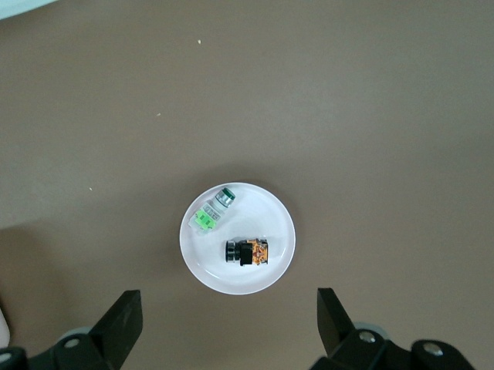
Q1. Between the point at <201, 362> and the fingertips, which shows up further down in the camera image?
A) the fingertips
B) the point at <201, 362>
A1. B

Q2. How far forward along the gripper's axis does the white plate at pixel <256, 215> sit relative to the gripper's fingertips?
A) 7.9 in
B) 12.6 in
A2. B

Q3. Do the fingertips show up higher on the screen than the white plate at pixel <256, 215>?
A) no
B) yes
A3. A

